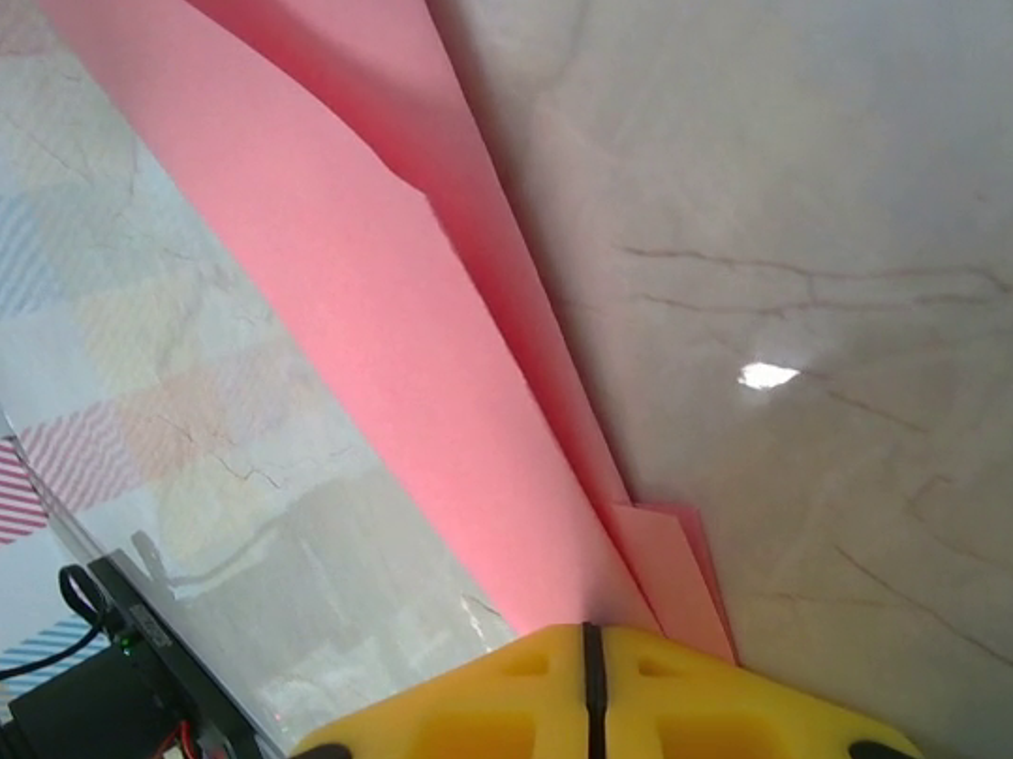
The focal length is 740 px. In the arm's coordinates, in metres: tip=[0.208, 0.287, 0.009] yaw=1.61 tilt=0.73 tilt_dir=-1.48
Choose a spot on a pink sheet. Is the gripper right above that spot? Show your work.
Pink sheet: pixel (301, 106)
Going straight down, the gripper lands at: (611, 653)
Error right in the image ≈ -0.046 m
Error up in the image ≈ 0.063 m
Image right, in the arm's axes = (cos(yaw), sin(yaw)) = (cos(1.61), sin(1.61)) = (-0.039, 0.999)
Image up, in the arm's axes = (-sin(yaw), cos(yaw)) = (-0.999, -0.039)
Move = error right × image right + error up × image up = -0.046 × (-0.039, 0.999) + 0.063 × (-0.999, -0.039) = (-0.061, -0.048) m
Target = tip + move = (0.208, 0.287) + (-0.061, -0.048) = (0.147, 0.239) m
Length of the move = √((-0.061)² + (-0.048)²) = 0.078 m
Lined up (within 0.02 m)? 0.078 ≥ 0.02, so no
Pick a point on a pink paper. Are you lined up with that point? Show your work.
Pink paper: pixel (339, 241)
Going straight down, the gripper lands at: (611, 653)
Error right in the image ≈ -0.043 m
Error up in the image ≈ 0.047 m
Image right, in the arm's axes = (cos(yaw), sin(yaw)) = (cos(1.61), sin(1.61)) = (-0.039, 0.999)
Image up, in the arm's axes = (-sin(yaw), cos(yaw)) = (-0.999, -0.039)
Move = error right × image right + error up × image up = -0.043 × (-0.039, 0.999) + 0.047 × (-0.999, -0.039) = (-0.045, -0.045) m
Target = tip + move = (0.208, 0.287) + (-0.045, -0.045) = (0.163, 0.242) m
Length of the move = √((-0.045)² + (-0.045)²) = 0.064 m
Lined up (within 0.02 m)? 0.064 ≥ 0.02, so no
